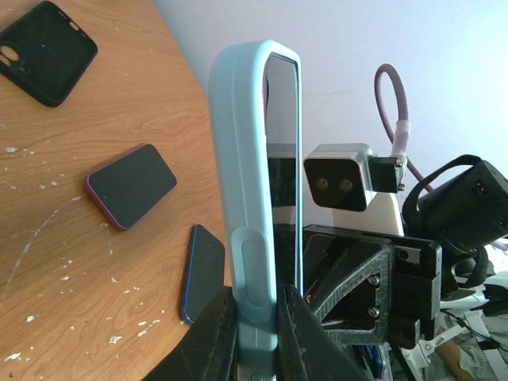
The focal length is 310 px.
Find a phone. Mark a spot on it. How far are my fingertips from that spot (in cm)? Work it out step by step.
Where the fingertips would meet: pixel (255, 305), depth ~ 9.5 cm
Phone: pixel (131, 184), depth ~ 36.9 cm
Forward = object depth - fingertip depth = 36.9 - 9.5 = 27.4 cm
Right of the fingertips ~ -14.4 cm
Down from the fingertips ~ -4.3 cm
Total distance = sqrt(forward**2 + right**2 + down**2) = sqrt(27.4**2 + (-14.4)**2 + (-4.3)**2) = 31.3 cm
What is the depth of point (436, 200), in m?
0.244
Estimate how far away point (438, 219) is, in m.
0.241
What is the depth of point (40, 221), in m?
0.268
